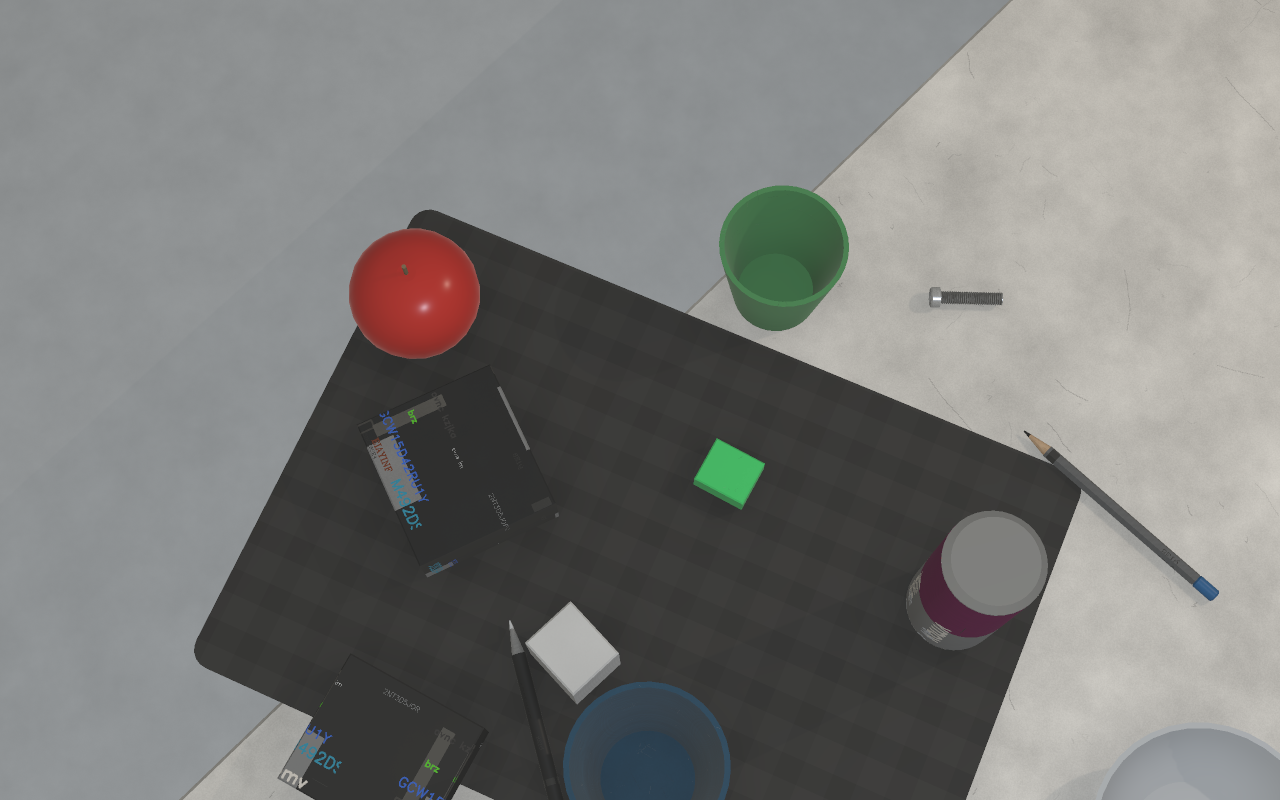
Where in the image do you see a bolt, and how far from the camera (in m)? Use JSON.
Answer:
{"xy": [963, 297], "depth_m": 1.019}

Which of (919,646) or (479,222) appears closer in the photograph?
(919,646)

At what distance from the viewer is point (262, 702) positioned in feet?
5.732

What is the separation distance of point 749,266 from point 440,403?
207 mm

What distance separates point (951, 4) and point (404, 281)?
1.184 metres

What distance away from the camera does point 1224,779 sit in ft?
3.083

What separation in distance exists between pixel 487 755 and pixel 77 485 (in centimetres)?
100.7

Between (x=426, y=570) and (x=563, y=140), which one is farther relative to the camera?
(x=563, y=140)

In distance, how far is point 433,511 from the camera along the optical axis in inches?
37.65

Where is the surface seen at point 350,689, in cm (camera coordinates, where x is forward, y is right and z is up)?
(93.6, -15.9, -15.9)

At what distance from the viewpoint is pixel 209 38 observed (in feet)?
6.426

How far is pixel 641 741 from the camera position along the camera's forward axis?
3.120 ft

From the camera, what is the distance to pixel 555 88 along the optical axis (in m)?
1.937

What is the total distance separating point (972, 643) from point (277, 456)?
1050mm

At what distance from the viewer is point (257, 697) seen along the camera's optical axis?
1.748 meters

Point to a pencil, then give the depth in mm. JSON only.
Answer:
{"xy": [1126, 519], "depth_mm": 982}

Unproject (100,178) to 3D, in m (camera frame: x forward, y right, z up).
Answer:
(1.911, -0.606, 0.249)

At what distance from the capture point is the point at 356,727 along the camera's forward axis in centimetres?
93.0

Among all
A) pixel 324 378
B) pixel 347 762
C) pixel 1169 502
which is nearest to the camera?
pixel 347 762
